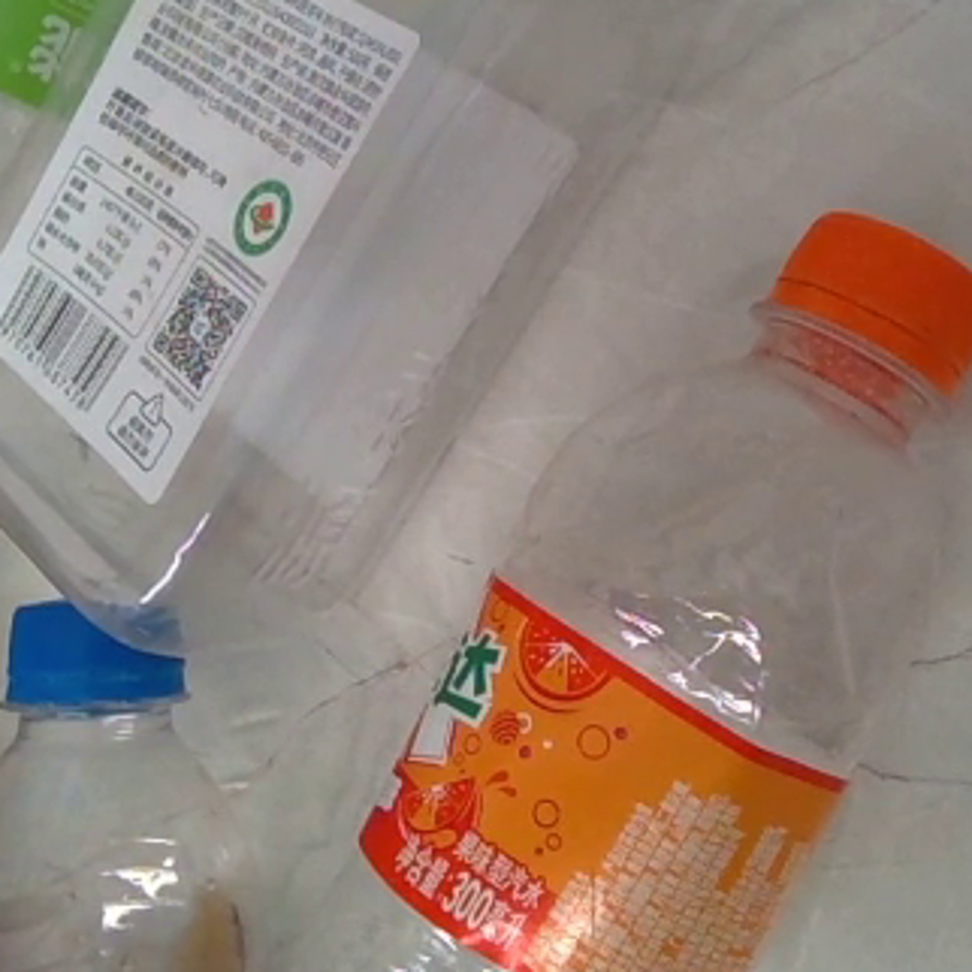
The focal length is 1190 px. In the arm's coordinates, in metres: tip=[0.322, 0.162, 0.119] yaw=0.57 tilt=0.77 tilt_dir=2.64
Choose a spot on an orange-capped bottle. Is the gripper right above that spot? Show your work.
Orange-capped bottle: pixel (695, 704)
Going straight down, the gripper lands at: (756, 744)
Offset right in the picture ≈ -0.008 m
Offset up in the picture ≈ 0.005 m
Picture right, in the arm's axes = (cos(yaw), sin(yaw)) = (cos(0.57), sin(0.57)) = (0.842, 0.540)
Picture up, in the arm's axes = (-sin(yaw), cos(yaw)) = (-0.540, 0.842)
Move = offset right × picture right + offset up × picture up = -0.008 × (0.842, 0.540) + 0.005 × (-0.540, 0.842) = (-0.009, 0.000) m
Goal = tip + move = (0.322, 0.162) + (-0.009, 0.000) = (0.313, 0.162) m
Distance to move = √((-0.009)² + 0.000²) = 0.009 m
Lined up (within 0.02 m)? 0.009 < 0.02, so yes
